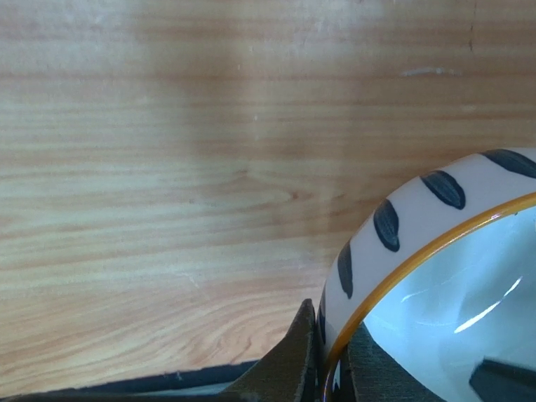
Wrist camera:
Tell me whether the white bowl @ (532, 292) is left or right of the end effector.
right

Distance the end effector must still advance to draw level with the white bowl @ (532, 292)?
16 mm

